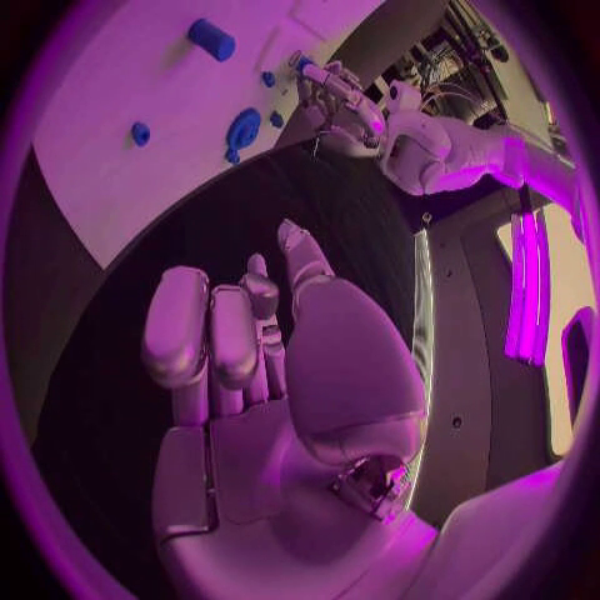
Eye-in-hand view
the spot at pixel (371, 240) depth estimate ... 120.4 cm
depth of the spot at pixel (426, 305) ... 153.8 cm
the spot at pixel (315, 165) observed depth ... 98.9 cm
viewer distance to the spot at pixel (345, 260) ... 96.4 cm
